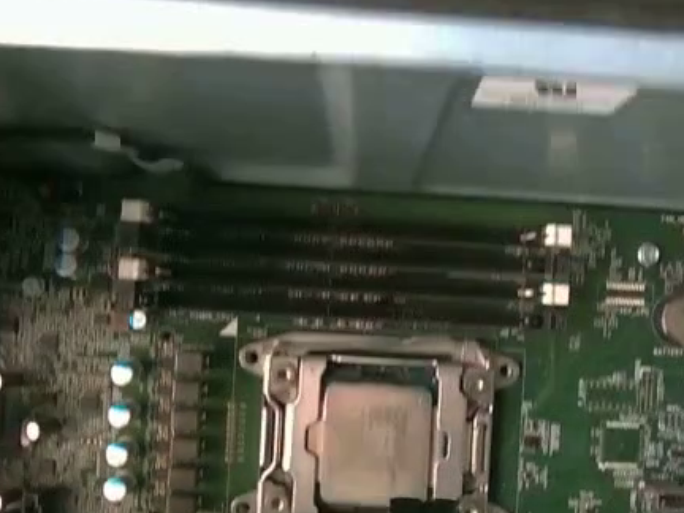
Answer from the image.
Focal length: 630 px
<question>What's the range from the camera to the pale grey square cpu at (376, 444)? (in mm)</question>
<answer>220 mm</answer>
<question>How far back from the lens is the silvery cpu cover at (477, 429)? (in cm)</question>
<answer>22.1 cm</answer>
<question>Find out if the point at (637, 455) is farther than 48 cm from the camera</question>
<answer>no</answer>
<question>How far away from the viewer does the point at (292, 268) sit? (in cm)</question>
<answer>23.3 cm</answer>
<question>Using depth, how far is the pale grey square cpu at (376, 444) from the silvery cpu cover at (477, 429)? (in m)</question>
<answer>0.037 m</answer>
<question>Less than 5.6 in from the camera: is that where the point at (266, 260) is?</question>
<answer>no</answer>
